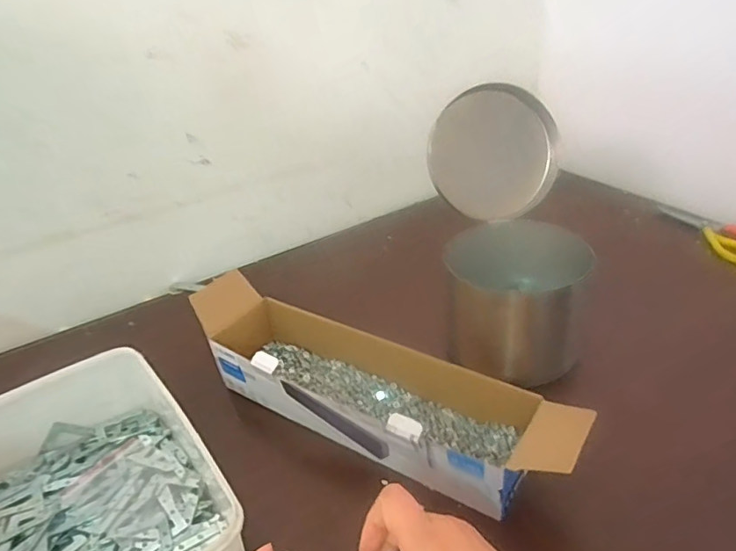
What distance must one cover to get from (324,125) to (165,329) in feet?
1.232

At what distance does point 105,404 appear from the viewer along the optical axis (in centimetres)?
53.4

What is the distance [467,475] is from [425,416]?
109 millimetres

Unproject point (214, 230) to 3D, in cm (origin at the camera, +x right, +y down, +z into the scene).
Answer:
(-22.2, -6.5, 78.7)

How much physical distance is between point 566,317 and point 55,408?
0.506 m

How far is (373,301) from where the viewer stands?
0.859m

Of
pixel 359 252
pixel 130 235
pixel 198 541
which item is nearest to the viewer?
pixel 198 541

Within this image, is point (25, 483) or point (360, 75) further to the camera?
point (360, 75)

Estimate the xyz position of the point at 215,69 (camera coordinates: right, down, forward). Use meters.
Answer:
(-0.193, -0.265, 0.699)

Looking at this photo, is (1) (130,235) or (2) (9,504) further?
(1) (130,235)

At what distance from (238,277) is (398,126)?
0.420m

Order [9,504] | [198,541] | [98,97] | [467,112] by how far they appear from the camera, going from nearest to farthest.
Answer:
[198,541] < [9,504] < [467,112] < [98,97]

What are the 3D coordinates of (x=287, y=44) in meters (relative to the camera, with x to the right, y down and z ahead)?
(-0.105, -0.312, 0.723)

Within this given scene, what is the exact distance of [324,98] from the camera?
78.5 cm

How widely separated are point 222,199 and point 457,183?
35.6cm

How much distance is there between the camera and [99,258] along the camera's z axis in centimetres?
73.2

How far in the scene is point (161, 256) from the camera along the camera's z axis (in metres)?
0.761

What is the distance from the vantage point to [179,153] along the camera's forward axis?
2.383 ft

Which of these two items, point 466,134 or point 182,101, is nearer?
point 466,134

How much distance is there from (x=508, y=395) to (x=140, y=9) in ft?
1.966

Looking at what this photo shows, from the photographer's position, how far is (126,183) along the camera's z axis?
0.707 metres

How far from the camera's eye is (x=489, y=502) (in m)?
0.390

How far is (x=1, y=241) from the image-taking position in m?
0.673
